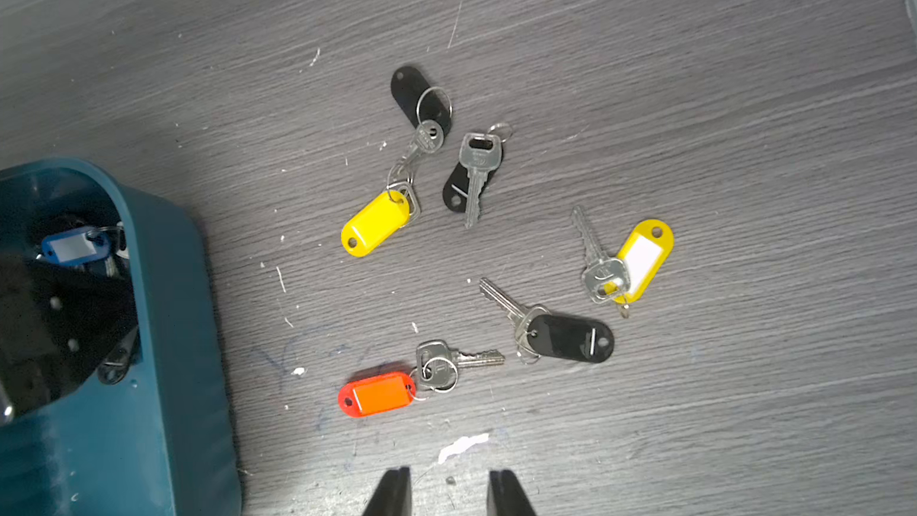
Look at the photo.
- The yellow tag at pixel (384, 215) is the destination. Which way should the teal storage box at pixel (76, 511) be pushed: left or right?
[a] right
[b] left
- a
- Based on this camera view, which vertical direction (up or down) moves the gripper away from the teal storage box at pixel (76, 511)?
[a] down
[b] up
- b
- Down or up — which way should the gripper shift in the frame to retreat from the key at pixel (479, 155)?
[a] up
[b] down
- b
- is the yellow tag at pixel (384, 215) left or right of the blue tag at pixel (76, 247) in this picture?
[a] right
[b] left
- a
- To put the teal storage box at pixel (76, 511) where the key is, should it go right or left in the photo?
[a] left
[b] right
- b
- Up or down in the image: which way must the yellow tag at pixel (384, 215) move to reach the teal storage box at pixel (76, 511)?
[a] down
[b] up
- a
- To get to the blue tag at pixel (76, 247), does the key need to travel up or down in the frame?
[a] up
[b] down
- b
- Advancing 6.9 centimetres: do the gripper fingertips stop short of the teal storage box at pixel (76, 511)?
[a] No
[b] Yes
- b
